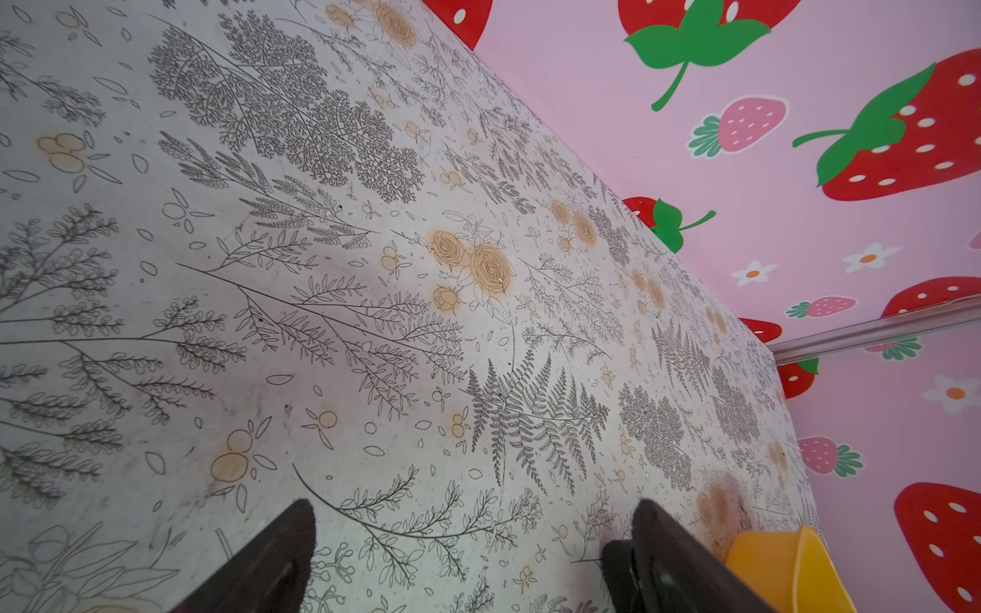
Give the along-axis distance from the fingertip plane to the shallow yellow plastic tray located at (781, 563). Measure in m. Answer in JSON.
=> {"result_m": 0.121}
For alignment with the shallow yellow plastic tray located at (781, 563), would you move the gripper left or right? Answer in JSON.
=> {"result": "right"}
